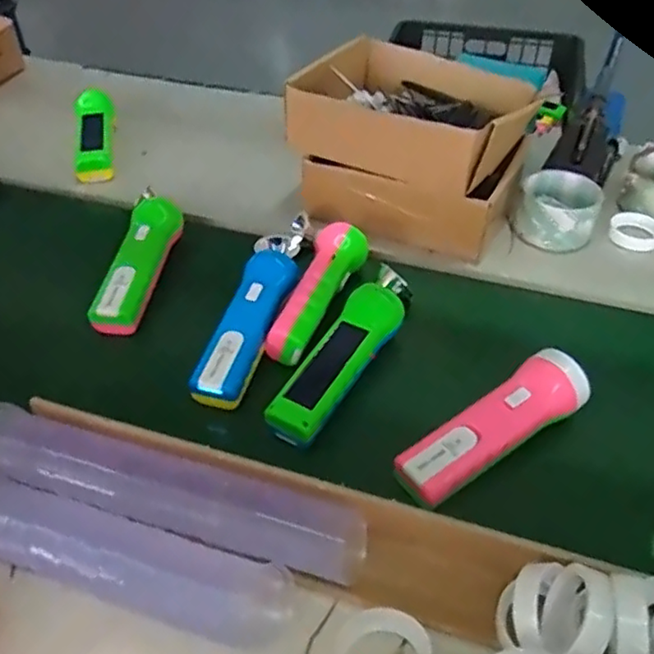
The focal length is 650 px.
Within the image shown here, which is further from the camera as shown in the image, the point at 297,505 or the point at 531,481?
the point at 531,481

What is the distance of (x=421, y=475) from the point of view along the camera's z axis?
17.99 inches

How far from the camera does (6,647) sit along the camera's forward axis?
1.328ft

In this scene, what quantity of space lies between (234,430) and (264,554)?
0.497 ft

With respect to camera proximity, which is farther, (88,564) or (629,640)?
(88,564)

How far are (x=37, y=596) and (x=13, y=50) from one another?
34.66 inches

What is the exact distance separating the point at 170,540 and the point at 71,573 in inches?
2.50

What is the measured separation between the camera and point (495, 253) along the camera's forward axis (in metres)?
0.68

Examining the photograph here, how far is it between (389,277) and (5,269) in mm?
492

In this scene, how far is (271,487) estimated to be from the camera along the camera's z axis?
422 mm

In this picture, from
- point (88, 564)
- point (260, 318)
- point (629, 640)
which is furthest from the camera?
point (260, 318)

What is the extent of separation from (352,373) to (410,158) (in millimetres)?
224

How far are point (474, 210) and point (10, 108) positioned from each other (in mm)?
719

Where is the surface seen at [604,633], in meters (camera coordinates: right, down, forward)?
(0.145, 0.160, 0.339)

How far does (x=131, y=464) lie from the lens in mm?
437

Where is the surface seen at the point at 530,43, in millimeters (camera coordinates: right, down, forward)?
(462, -644, 1475)

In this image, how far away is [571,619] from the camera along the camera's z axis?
14.21 inches

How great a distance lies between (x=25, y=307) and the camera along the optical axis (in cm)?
82.1

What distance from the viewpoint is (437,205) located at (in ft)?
2.10

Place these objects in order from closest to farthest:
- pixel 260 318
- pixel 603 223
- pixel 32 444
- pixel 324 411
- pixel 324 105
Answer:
1. pixel 32 444
2. pixel 324 411
3. pixel 260 318
4. pixel 324 105
5. pixel 603 223

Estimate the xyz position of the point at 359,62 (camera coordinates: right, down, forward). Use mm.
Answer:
(38, -312, 764)

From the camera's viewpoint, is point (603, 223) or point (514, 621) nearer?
point (514, 621)

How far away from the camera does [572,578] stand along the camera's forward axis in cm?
37.8
